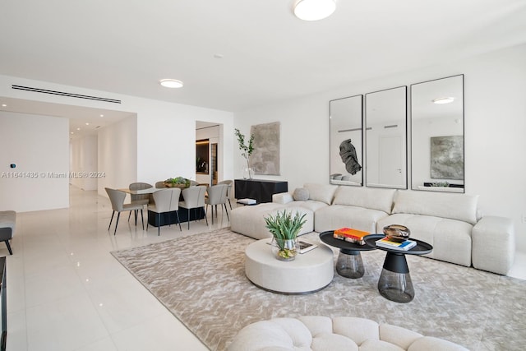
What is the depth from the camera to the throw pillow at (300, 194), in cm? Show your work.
Opposite edges: (292, 194), (309, 194)
True size across the view ≈ 36.4 cm
Apparent size = 309 - 292 = 17 px
Focal length ≈ 260 px
Distance = focal length · true size / apparent size = 260 · 36.4 / 17 = 556.7 cm
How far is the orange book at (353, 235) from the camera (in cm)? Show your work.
Opposite edges: (333, 230), (364, 237)
True size across the view ≈ 34.9 cm
Apparent size = √((364 - 333)² + (237 - 230)²) = 32 px
Distance = focal length · true size / apparent size = 260 · 34.9 / 32 = 283.6 cm
